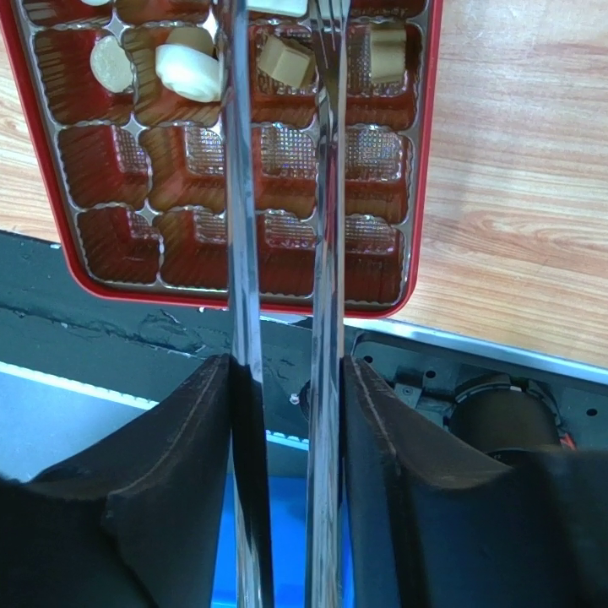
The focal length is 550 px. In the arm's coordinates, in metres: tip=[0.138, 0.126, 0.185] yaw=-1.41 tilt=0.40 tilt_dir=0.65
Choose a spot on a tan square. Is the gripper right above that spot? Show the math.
Tan square: at (285, 61)
Where the gripper would land: (346, 177)
Offset right in the picture ≈ -0.028 m
Offset up in the picture ≈ 0.059 m
Picture right, in the arm's axes = (cos(yaw), sin(yaw)) = (cos(-1.41), sin(-1.41)) = (0.160, -0.987)
Picture up, in the arm's axes = (-sin(yaw), cos(yaw)) = (0.987, 0.160)
Move = offset right × picture right + offset up × picture up = -0.028 × (0.160, -0.987) + 0.059 × (0.987, 0.160) = (0.054, 0.037) m
Target = tip + move = (0.138, 0.126) + (0.054, 0.037) = (0.192, 0.163) m
Distance to move = √(0.054² + 0.037²) = 0.065 m
Lined up (within 0.02 m)? 0.065 ≥ 0.02, so no
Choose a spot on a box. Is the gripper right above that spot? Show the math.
Box: at (36, 139)
Where the gripper would land: (346, 177)
Offset right in the picture ≈ -0.143 m
Offset up in the picture ≈ 0.027 m
Picture right, in the arm's axes = (cos(yaw), sin(yaw)) = (cos(-1.41), sin(-1.41)) = (0.160, -0.987)
Picture up, in the arm's axes = (-sin(yaw), cos(yaw)) = (0.987, 0.160)
Move = offset right × picture right + offset up × picture up = -0.143 × (0.160, -0.987) + 0.027 × (0.987, 0.160) = (0.004, 0.145) m
Target = tip + move = (0.138, 0.126) + (0.004, 0.145) = (0.142, 0.271) m
Distance to move = √(0.004² + 0.145²) = 0.145 m
Lined up (within 0.02 m)? 0.145 ≥ 0.02, so no
